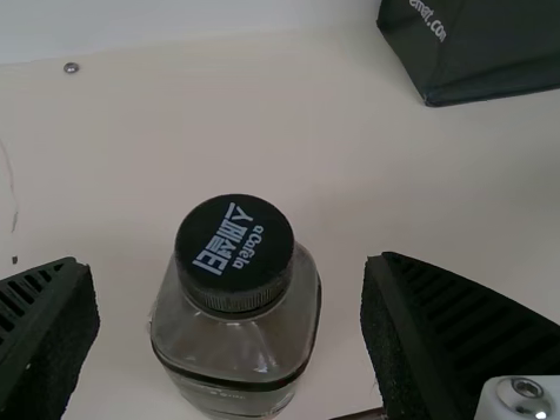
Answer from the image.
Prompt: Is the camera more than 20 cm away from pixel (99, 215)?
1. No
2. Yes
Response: 2.

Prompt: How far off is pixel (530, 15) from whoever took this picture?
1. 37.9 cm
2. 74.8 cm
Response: 1.

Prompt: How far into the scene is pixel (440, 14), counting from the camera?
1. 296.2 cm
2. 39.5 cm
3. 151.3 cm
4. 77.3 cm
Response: 2.

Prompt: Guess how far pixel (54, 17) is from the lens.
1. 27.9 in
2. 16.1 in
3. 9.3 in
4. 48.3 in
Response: 2.

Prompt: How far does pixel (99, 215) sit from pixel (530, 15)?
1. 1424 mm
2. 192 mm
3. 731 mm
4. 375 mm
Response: 4.

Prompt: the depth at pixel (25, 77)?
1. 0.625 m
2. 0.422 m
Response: 2.

